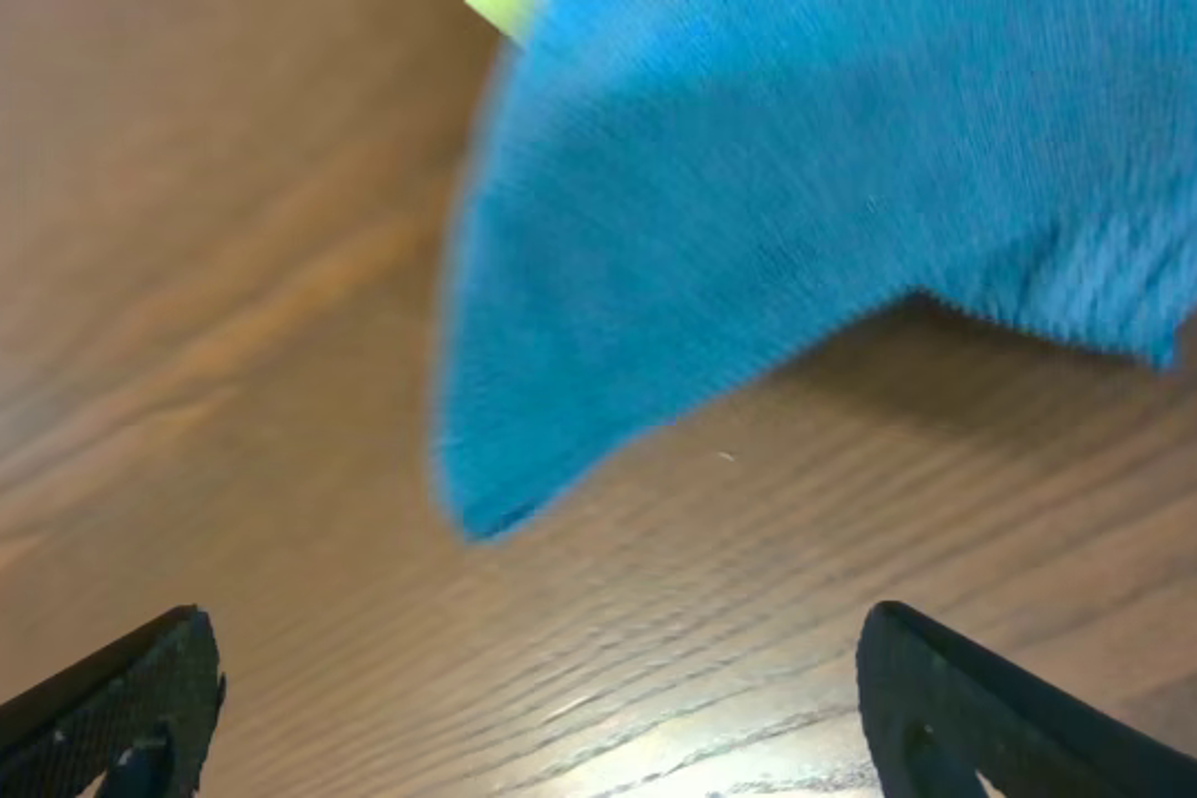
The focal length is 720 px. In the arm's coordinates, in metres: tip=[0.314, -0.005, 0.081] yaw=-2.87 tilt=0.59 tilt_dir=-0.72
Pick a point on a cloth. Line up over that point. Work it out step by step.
Cloth: at (768, 165)
Where the gripper would land: (659, 553)
Error right in the picture ≈ 0.030 m
Error up in the picture ≈ 0.081 m
Picture right, in the arm's axes = (cos(yaw), sin(yaw)) = (cos(-2.87), sin(-2.87)) = (-0.963, -0.268)
Picture up, in the arm's axes = (-sin(yaw), cos(yaw)) = (0.268, -0.963)
Move = error right × picture right + error up × picture up = 0.030 × (-0.963, -0.268) + 0.081 × (0.268, -0.963) = (-0.007, -0.086) m
Goal = tip + move = (0.314, -0.005) + (-0.007, -0.086) = (0.307, -0.091) m
Distance to move = √((-0.007)² + (-0.086)²) = 0.086 m
Lined up before the move (within 0.02 m)? 0.086 ≥ 0.02, so no
